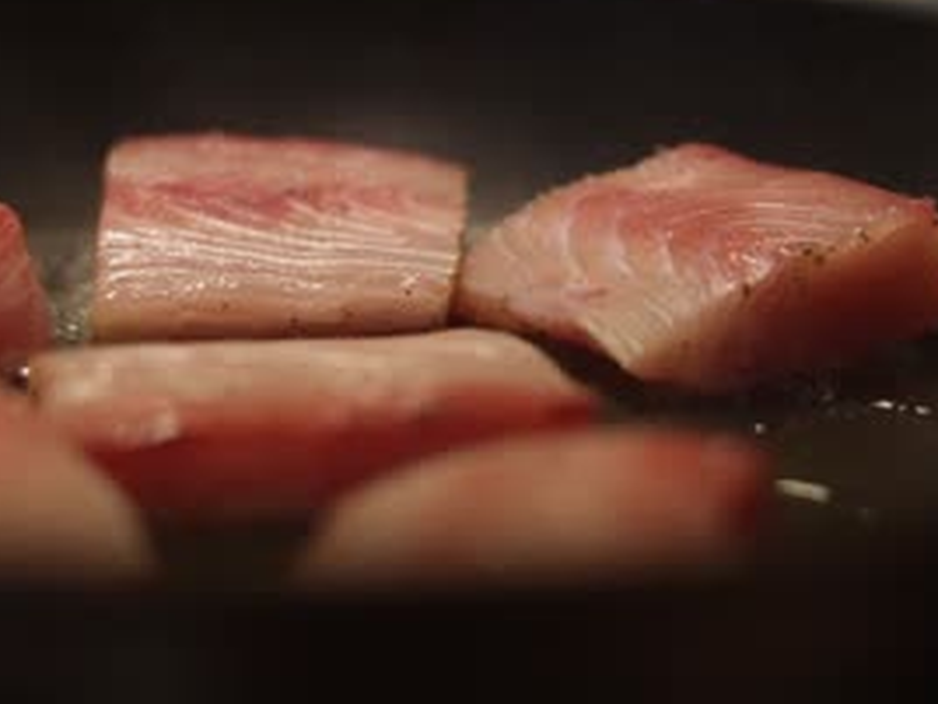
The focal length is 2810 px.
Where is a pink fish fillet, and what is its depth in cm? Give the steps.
Pixel: (292, 415)
Edges: (61, 429), (586, 394)
Span in the image = sqrt((586 - 61)^2 + (429 - 394)^2) = 526 px
True span: about 7.6 cm
Distance = focal length * true span / span in the image = 2810 * 7.6 / 526 = 40.6 cm
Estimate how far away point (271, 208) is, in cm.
47.3
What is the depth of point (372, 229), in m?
0.468
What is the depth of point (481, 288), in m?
0.460
